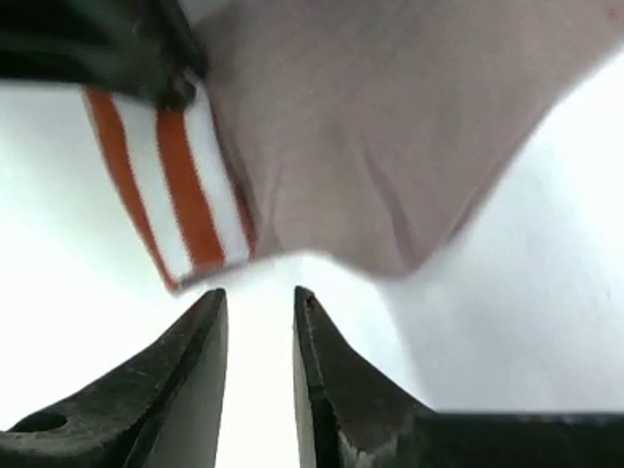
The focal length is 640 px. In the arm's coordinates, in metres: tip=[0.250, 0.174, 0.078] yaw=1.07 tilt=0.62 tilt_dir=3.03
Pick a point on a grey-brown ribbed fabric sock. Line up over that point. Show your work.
Grey-brown ribbed fabric sock: at (381, 84)
Where the gripper would land: (318, 225)
Gap right in the image ≈ 0.018 m
Gap up in the image ≈ 0.045 m
Image right, in the arm's axes = (cos(yaw), sin(yaw)) = (cos(1.07), sin(1.07)) = (0.480, 0.877)
Image up, in the arm's axes = (-sin(yaw), cos(yaw)) = (-0.877, 0.480)
Move = gap right × image right + gap up × image up = 0.018 × (0.480, 0.877) + 0.045 × (-0.877, 0.480) = (-0.031, 0.037) m
Target = tip + move = (0.250, 0.174) + (-0.031, 0.037) = (0.219, 0.211) m
Distance to move = √((-0.031)² + 0.037²) = 0.048 m
Lined up to begin with (within 0.02 m)? 0.048 ≥ 0.02, so no
